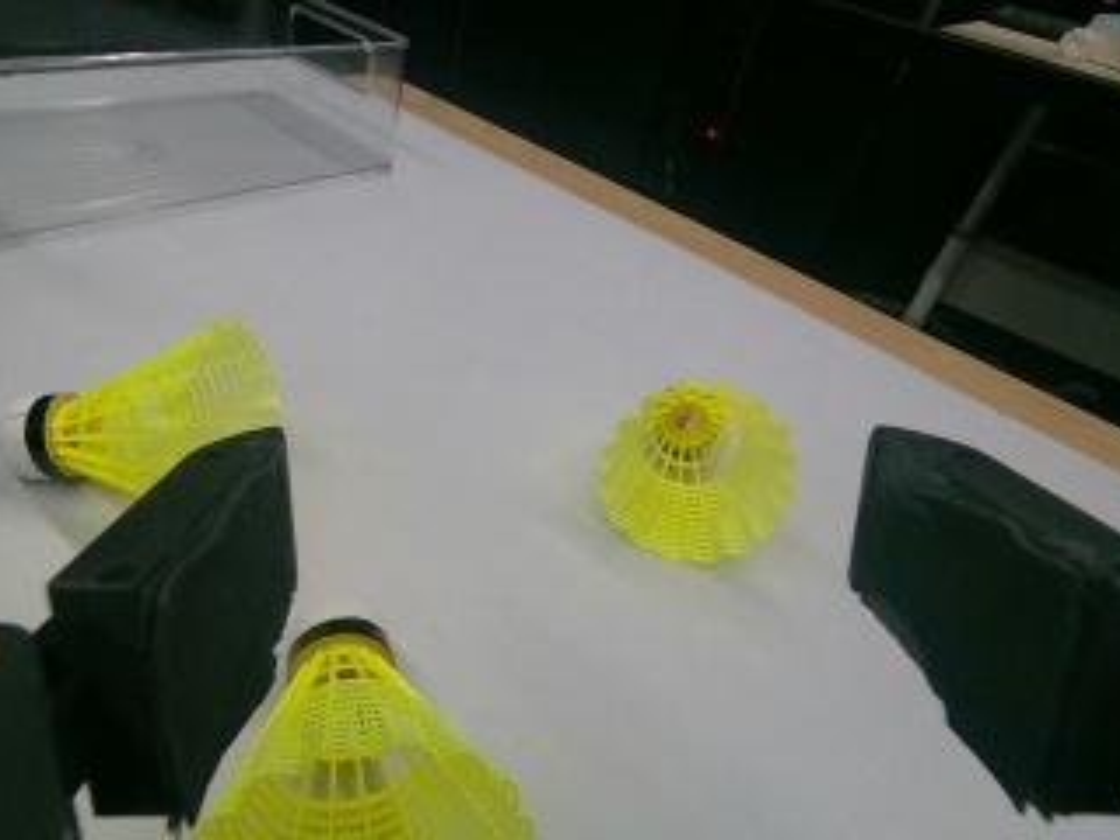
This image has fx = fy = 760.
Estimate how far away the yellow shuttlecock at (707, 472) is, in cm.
25.7
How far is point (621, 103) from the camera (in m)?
1.574
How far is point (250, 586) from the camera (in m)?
0.078
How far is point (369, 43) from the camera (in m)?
0.418
